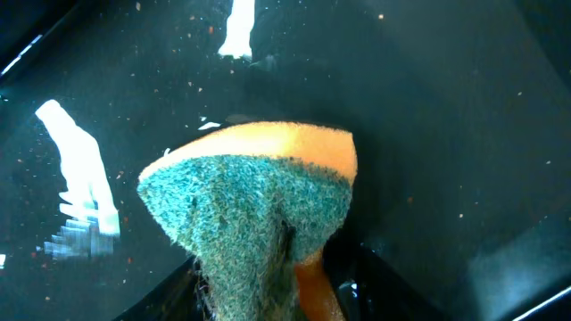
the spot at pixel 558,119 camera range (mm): 92
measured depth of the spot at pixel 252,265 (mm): 75
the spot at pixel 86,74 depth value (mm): 92
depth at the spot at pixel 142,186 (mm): 74
